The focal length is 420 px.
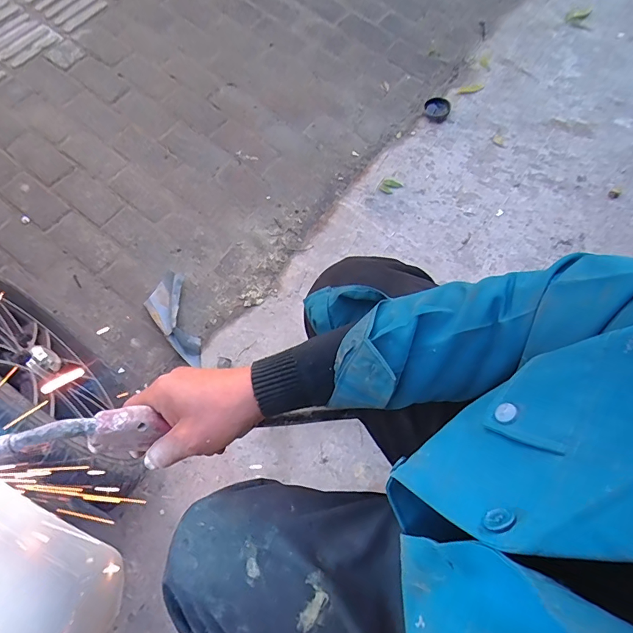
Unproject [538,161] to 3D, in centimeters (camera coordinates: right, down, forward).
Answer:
(58.0, -40.5, 108.8)

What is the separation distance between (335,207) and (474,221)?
363 mm

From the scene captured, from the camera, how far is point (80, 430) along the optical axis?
34.5 cm

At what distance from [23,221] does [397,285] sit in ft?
3.51

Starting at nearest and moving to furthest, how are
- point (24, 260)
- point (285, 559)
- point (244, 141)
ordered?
point (285, 559), point (24, 260), point (244, 141)

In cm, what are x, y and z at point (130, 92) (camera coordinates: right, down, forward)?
(-55.0, -66.2, 122.8)

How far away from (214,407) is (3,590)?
0.22m

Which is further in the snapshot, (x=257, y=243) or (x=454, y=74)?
(x=454, y=74)

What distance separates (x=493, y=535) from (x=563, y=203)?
1032 mm

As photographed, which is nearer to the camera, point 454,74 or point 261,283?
point 261,283

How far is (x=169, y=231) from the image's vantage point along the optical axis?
43.09 inches

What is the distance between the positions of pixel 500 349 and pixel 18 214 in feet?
4.02

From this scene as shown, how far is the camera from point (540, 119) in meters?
1.14

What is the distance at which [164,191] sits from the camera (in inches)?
44.47

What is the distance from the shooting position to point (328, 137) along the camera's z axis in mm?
1204

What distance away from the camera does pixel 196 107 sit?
4.021 ft

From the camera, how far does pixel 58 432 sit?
33.6 cm

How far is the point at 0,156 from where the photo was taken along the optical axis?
114.0cm

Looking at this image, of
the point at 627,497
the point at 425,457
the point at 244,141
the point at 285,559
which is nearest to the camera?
the point at 627,497

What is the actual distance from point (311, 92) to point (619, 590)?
4.327ft

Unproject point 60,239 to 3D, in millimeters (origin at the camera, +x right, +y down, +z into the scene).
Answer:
(-661, -199, 1072)

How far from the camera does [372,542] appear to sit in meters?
0.46

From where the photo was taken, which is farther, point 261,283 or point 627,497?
point 261,283
